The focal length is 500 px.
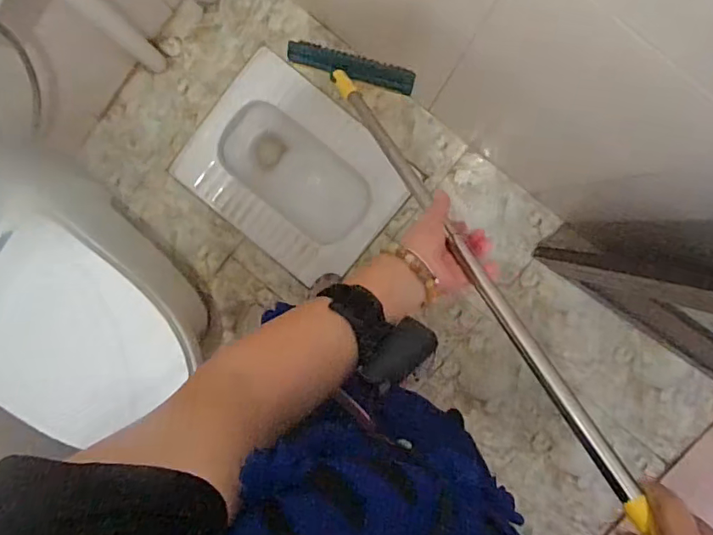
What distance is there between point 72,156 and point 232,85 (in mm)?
433

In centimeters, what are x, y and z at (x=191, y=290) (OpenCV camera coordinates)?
(-43.0, 6.1, 126.6)

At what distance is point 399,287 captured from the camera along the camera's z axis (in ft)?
1.561

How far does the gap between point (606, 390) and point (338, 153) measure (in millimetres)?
919

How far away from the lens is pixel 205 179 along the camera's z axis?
49.58 inches

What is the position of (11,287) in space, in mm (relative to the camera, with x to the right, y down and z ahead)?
(-612, 35, 843)

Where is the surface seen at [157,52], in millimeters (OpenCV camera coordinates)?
(-494, -534, 1202)

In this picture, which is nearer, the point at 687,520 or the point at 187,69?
the point at 687,520

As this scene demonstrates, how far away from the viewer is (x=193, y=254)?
4.151 feet

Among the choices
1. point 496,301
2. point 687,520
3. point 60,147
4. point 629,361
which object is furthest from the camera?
point 629,361

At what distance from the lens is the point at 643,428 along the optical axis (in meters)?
1.312

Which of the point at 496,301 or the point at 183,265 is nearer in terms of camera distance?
the point at 496,301

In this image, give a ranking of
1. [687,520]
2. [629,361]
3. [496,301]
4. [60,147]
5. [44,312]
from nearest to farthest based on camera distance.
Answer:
[687,520]
[496,301]
[44,312]
[60,147]
[629,361]

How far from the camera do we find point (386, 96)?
47.84 inches

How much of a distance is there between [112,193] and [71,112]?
0.208m

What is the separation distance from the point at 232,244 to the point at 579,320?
0.905 m

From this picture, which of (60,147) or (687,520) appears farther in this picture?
(60,147)

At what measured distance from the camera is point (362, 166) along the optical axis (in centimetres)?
128.6

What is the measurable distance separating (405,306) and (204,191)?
93.2 cm

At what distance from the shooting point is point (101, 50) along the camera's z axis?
111.8 cm

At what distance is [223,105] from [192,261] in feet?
1.350

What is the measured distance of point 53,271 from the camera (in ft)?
2.762

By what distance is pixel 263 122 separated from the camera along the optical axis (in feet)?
4.279
